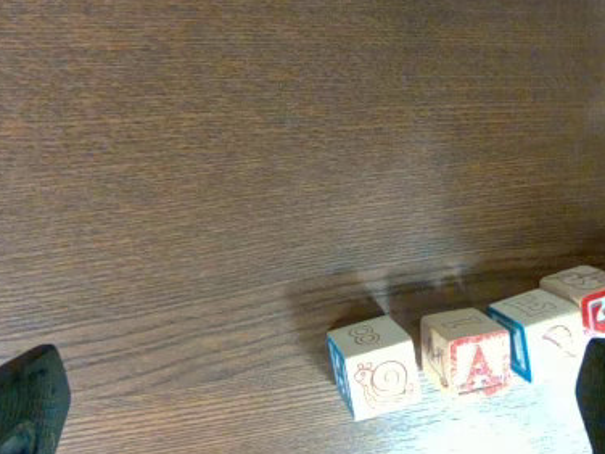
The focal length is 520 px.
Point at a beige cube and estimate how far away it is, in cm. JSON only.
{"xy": [369, 345], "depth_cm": 22.1}
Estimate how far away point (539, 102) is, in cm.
25.7
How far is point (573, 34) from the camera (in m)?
0.26
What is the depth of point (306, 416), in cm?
24.6
